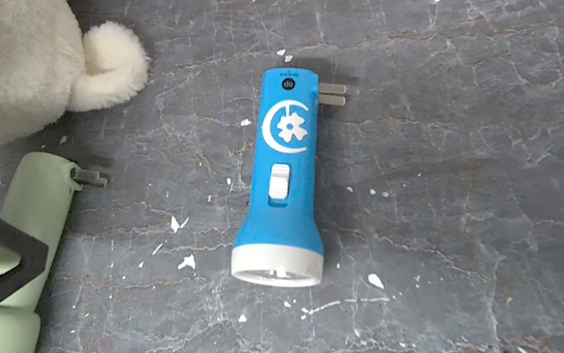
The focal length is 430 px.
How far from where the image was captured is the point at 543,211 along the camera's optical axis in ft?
0.764

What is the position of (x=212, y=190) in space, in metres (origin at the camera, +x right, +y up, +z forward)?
(-0.045, -0.007, 0.277)

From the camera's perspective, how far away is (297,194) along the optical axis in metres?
0.228

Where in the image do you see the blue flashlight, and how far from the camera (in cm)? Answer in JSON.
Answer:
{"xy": [281, 170], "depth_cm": 23.2}

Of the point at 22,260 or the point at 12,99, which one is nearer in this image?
the point at 22,260

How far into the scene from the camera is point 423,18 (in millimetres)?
277

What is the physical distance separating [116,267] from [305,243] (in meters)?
0.131

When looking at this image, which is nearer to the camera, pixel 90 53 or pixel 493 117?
pixel 493 117

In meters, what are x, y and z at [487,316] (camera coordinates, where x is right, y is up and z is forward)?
(0.105, -0.065, 0.226)

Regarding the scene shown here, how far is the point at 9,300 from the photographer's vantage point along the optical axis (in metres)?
0.250

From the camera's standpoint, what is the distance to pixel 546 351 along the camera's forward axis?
21.7cm

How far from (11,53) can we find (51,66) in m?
0.023

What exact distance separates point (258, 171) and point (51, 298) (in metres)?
0.156

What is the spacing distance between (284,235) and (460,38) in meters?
0.166

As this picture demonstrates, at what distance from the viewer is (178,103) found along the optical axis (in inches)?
11.78

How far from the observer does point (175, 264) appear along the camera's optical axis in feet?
0.882

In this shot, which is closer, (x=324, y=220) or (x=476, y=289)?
(x=476, y=289)

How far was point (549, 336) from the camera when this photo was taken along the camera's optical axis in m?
0.219
